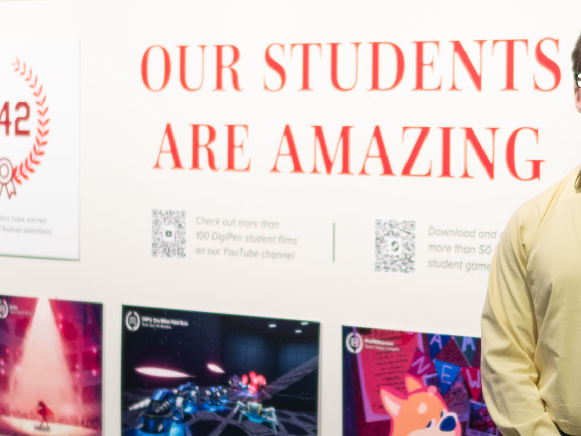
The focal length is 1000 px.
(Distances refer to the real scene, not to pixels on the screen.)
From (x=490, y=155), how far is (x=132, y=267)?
1.29 m

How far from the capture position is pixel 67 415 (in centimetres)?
353

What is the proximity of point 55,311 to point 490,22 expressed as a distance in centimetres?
179

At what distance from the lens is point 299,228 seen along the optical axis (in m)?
3.15

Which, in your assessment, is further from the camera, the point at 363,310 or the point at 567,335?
the point at 363,310

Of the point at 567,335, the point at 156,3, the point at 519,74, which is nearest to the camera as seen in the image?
the point at 567,335

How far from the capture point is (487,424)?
9.43 ft

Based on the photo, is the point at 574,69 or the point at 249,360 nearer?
the point at 574,69

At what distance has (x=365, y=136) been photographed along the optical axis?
3043 millimetres

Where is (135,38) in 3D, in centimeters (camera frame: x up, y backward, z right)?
(60, -337, -51)

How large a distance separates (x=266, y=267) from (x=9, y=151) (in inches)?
42.2

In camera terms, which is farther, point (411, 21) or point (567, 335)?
point (411, 21)

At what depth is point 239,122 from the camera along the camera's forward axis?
10.6 feet

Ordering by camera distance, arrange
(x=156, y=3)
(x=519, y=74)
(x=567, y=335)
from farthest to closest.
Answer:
1. (x=156, y=3)
2. (x=519, y=74)
3. (x=567, y=335)

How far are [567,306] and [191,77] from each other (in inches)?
68.3

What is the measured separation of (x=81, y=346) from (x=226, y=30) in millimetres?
1198

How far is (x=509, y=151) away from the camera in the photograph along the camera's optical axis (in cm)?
285

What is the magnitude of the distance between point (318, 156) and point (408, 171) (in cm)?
30

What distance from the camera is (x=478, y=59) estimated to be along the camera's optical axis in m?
2.89

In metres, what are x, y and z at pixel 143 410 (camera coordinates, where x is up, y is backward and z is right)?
(-0.65, -3.40, -0.49)

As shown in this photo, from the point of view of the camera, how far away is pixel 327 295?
3.11 m

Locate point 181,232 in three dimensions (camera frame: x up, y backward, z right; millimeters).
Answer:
(-50, -3331, -357)

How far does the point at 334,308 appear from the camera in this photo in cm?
310
